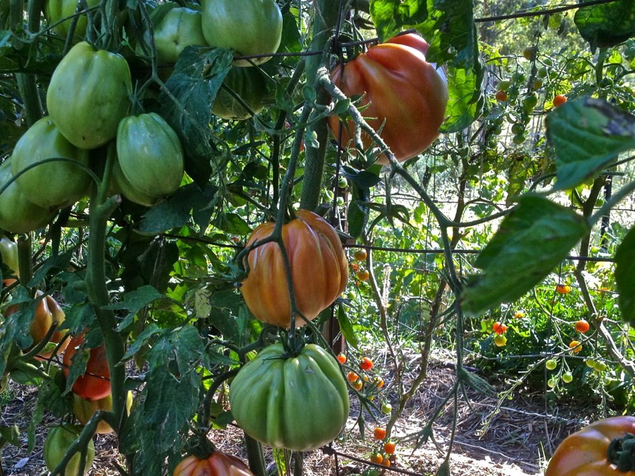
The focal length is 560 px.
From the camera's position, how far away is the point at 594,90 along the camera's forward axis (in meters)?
1.10

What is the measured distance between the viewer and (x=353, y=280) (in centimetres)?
153

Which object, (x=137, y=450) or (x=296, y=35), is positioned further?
(x=296, y=35)

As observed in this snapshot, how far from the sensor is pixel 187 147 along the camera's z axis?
22.9 inches

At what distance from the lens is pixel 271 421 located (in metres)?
0.54

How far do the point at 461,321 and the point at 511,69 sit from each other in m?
1.37

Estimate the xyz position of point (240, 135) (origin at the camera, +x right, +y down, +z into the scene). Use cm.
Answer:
(-14, -19, 105)

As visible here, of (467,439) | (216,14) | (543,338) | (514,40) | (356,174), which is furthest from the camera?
(514,40)

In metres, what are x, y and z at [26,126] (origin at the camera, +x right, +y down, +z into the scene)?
(-0.46, -0.18, 0.90)

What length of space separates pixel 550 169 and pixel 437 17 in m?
0.81

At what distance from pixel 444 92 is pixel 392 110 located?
0.08 meters

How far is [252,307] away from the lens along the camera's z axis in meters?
0.64

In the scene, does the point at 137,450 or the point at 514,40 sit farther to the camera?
the point at 514,40

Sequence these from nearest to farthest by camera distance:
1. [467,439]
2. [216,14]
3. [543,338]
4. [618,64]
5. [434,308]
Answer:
1. [216,14]
2. [618,64]
3. [434,308]
4. [467,439]
5. [543,338]

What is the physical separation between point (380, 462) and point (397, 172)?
1.00m

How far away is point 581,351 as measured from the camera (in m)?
2.77

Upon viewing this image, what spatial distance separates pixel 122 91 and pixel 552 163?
883mm

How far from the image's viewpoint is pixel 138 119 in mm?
538

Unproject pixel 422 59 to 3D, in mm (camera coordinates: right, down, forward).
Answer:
(132, -224, 709)

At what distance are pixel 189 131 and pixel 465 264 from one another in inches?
44.9

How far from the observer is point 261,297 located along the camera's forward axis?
2.05 ft

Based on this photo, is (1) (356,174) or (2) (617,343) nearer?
(1) (356,174)

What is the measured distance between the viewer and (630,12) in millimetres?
653
